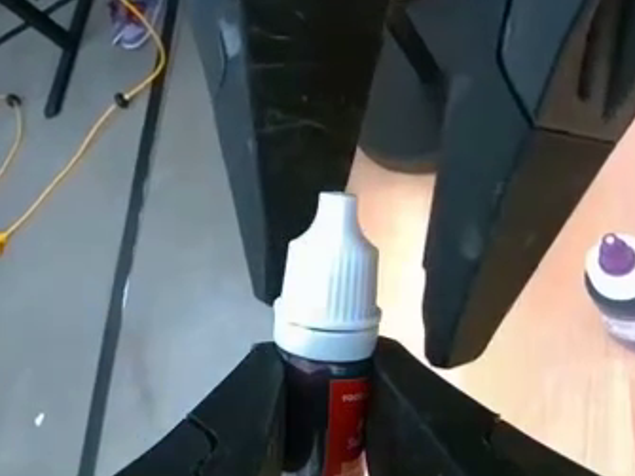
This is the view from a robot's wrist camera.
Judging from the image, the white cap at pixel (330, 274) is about 2.9 centimeters long.
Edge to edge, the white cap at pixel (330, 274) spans 1.6 centimeters.
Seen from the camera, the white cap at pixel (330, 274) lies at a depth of 10.3 centimeters.
